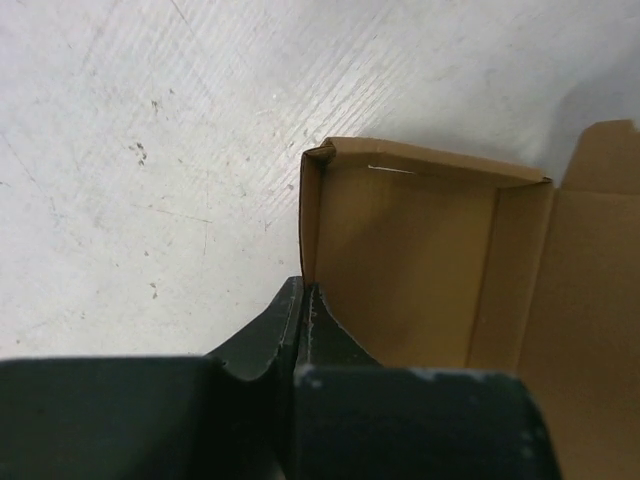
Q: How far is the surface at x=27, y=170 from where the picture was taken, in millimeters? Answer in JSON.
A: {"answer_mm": 222}
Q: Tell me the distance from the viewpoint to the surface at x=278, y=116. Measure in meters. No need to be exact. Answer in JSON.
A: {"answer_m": 0.18}
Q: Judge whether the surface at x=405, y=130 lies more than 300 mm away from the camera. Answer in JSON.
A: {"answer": false}
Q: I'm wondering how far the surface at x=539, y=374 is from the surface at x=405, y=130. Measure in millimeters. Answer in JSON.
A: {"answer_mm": 114}
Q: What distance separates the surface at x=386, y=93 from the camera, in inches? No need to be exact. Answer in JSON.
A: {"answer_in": 6}
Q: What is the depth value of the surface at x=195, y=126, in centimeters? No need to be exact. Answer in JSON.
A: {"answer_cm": 19}
